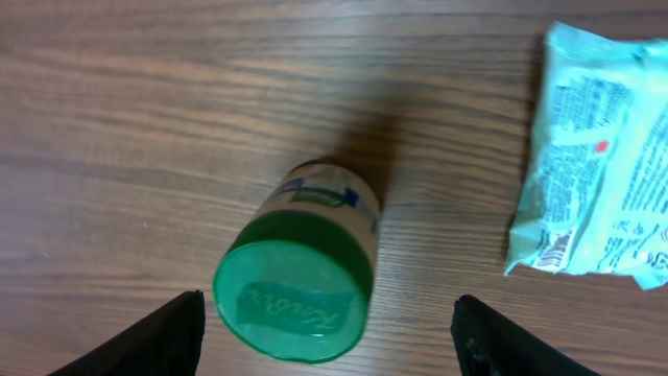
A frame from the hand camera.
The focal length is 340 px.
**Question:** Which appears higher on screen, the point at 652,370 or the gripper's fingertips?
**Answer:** The gripper's fingertips.

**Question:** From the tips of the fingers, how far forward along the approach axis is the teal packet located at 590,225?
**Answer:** 0.068 m.

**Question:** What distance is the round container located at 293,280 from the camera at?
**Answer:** 0.130 m.

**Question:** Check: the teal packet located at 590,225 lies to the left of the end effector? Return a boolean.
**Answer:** False

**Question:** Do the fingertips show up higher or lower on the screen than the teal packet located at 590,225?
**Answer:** Lower.

